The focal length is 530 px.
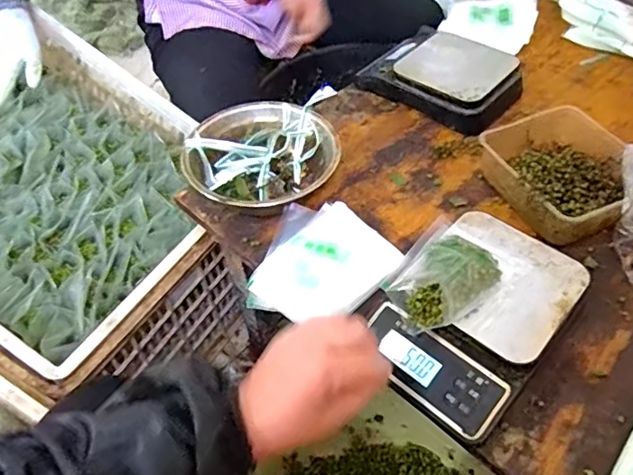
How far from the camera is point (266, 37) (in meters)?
1.10

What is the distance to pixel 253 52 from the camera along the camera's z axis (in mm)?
1078

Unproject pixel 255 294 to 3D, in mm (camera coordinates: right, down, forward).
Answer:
(-65, 61, 564)

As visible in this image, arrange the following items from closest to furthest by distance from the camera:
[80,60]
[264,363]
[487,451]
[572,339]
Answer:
[264,363] → [487,451] → [572,339] → [80,60]

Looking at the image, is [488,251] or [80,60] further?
[80,60]

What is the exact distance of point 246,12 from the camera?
106.9cm

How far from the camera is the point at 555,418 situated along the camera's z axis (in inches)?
18.84

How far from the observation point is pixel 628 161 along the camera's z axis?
54.2 centimetres

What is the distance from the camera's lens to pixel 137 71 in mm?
1800

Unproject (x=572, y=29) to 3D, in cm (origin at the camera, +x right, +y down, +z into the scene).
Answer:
(42.9, -34.8, 87.6)

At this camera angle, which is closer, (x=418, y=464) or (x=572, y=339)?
(x=572, y=339)

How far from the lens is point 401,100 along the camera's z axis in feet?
2.66

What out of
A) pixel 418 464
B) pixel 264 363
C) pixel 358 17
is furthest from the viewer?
pixel 358 17

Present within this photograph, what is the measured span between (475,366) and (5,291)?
0.63 meters

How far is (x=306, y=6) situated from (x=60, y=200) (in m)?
0.51

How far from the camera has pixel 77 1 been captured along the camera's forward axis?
6.198ft

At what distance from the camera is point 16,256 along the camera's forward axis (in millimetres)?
771

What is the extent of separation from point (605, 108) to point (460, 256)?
442 mm

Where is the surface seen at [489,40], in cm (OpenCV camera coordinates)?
(29.4, -33.5, 89.3)

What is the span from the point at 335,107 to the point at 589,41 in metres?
0.45

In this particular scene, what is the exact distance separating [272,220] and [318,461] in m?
0.31

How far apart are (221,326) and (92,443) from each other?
67.0 cm

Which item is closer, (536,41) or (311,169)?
(311,169)
